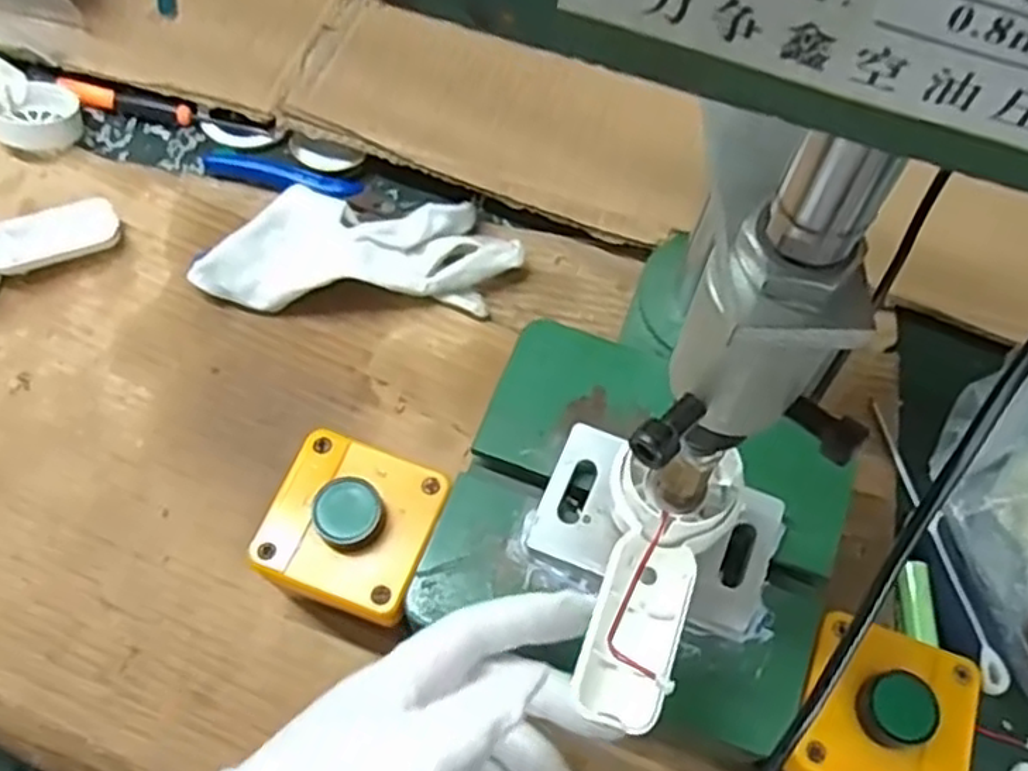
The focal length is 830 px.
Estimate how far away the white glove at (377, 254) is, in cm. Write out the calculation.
Opposite edges: (204, 254), (524, 263)
Actual size ≈ 16.9 cm
Size in pixels = sqrt((524 - 204)^2 + (263 - 254)^2) = 320 px
Depth = focal length * actual size / size in pixels = 830 * 16.9 / 320 = 43.8 cm
